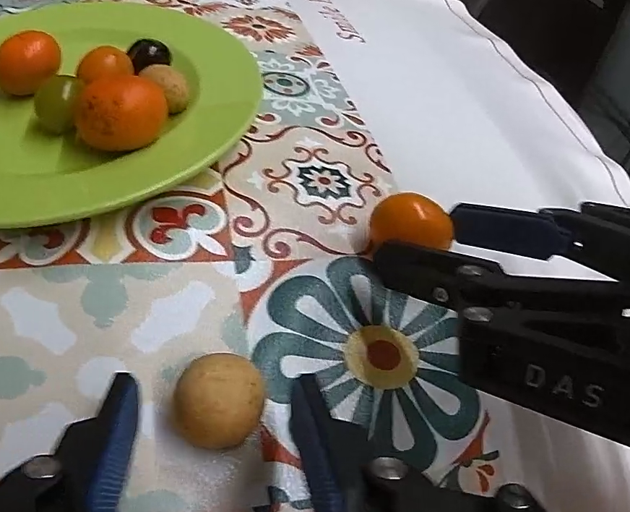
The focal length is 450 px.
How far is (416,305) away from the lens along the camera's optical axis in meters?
0.182

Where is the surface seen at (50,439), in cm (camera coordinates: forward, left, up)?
(10.8, 7.7, -5.6)

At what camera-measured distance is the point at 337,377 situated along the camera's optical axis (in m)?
0.152

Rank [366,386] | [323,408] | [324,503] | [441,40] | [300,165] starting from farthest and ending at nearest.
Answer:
[441,40] > [300,165] > [366,386] > [323,408] > [324,503]

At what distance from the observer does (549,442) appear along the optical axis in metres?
0.160

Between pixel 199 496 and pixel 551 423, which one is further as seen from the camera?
pixel 551 423

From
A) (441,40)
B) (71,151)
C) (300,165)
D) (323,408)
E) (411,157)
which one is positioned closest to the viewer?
(323,408)

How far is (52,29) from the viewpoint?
0.758ft

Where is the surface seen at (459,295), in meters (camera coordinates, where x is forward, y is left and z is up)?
(0.132, -0.045, -0.011)

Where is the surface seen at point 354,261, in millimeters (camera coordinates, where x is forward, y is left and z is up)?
(186, -17, -2)

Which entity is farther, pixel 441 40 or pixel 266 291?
pixel 441 40

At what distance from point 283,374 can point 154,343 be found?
0.045 m

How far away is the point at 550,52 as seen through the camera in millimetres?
1985

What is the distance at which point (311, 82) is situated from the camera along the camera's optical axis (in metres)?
0.273

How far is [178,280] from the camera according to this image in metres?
0.157

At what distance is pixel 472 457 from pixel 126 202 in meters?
0.159

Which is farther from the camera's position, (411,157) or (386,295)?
(411,157)

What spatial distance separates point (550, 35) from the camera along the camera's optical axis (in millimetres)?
1897

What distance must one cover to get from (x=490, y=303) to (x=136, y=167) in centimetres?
13.8

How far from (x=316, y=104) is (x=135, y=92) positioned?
12.2 centimetres

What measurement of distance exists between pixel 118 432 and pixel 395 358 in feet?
0.346

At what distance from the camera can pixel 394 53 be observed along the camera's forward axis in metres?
0.349

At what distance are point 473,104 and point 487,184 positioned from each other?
108mm
